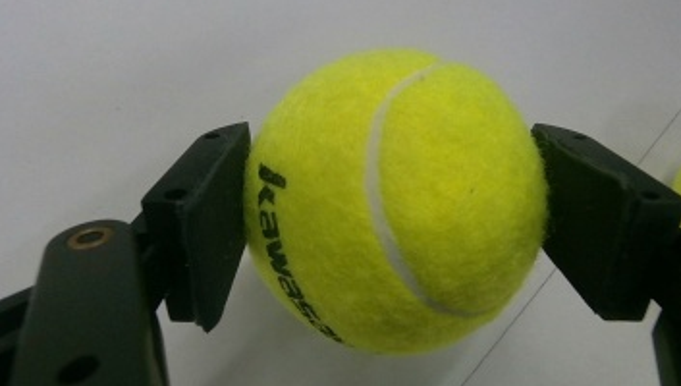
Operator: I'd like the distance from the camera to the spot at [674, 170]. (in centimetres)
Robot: That's 16.7 centimetres.
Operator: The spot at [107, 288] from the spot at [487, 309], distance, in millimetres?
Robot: Around 69 millimetres, point to point.
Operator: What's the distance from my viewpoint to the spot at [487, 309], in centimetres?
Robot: That's 8.5 centimetres.
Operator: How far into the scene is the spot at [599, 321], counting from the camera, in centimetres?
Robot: Its depth is about 13.9 centimetres.
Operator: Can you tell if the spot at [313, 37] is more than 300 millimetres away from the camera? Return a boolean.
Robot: false
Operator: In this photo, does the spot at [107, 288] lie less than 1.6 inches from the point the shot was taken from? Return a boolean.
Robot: false
